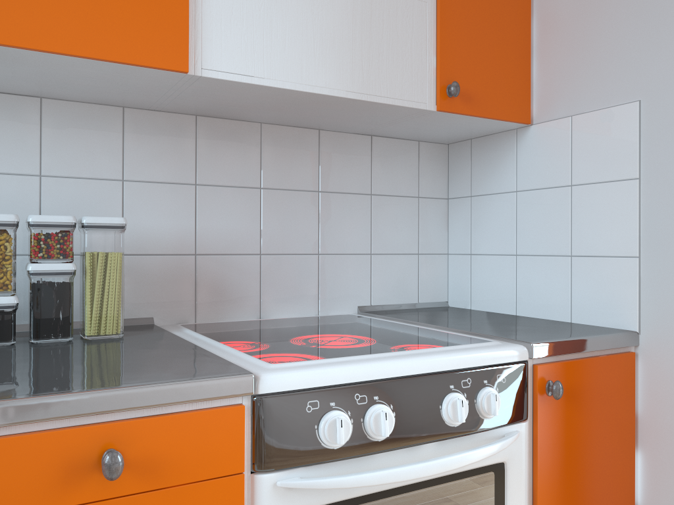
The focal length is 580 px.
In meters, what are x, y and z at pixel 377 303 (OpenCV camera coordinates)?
(0.18, 0.18, 1.83)

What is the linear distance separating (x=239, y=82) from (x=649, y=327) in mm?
1092

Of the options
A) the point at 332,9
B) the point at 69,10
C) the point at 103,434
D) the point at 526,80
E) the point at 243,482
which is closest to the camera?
the point at 103,434

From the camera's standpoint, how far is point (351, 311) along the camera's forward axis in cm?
179

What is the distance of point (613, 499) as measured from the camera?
4.38 feet

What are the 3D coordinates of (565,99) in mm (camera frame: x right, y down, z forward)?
(662, -394, 1568)

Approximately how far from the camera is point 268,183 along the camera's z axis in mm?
1653

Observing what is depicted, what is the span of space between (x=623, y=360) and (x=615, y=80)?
683 millimetres

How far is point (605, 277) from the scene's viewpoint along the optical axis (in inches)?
57.4

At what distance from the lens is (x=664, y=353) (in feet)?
4.37

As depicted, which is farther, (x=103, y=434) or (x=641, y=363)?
(x=641, y=363)

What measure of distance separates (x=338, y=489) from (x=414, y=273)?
102 cm

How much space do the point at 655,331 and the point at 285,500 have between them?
956 millimetres

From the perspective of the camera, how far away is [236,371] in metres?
0.92

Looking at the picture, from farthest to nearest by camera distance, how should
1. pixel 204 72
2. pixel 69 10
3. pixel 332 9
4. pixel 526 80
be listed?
pixel 526 80
pixel 332 9
pixel 204 72
pixel 69 10

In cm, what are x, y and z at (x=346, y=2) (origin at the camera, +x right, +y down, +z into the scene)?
(6, -57, 137)

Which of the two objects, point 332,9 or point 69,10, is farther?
point 332,9

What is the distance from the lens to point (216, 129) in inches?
62.2

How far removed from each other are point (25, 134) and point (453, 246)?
130 cm

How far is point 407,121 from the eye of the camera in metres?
1.62

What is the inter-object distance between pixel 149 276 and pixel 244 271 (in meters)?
0.26

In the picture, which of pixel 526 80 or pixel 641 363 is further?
pixel 526 80

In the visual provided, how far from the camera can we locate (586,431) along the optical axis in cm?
129
